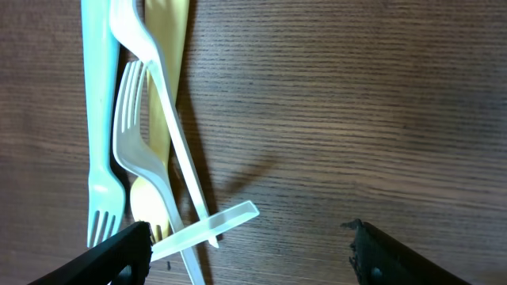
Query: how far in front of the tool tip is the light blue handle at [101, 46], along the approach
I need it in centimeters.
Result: 6.9 cm.
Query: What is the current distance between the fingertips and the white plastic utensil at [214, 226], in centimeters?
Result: 3.7 cm.
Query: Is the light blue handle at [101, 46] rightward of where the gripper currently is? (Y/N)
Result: N.
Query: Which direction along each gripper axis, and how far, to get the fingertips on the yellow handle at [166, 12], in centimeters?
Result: Left by 4.1 cm, up by 7.5 cm, forward by 6.6 cm.
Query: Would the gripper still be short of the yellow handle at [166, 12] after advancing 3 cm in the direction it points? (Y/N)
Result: Y.
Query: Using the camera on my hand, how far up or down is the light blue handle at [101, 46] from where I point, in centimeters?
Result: Up by 5.9 cm.
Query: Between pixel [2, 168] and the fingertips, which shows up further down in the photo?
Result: The fingertips.
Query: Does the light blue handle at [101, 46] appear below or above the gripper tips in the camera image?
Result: Above.
